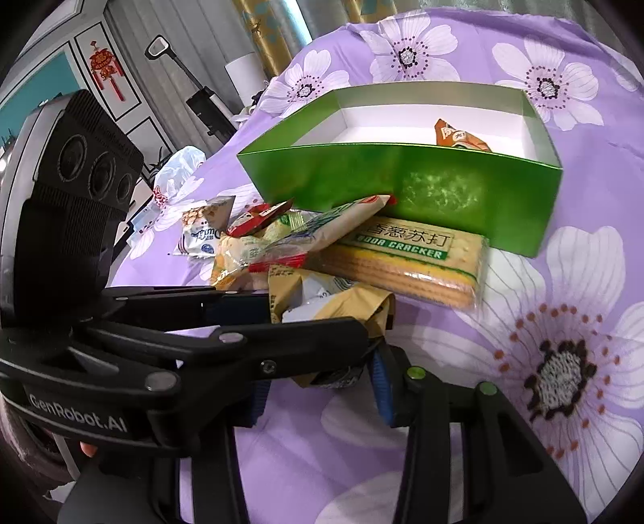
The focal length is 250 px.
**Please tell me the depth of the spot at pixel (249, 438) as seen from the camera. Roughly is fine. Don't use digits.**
eleven centimetres

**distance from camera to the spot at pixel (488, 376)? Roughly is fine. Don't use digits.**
nine centimetres

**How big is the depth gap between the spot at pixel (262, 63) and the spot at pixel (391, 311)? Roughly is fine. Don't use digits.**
seventy-three centimetres

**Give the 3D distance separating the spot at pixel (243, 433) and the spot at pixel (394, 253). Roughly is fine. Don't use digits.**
thirteen centimetres

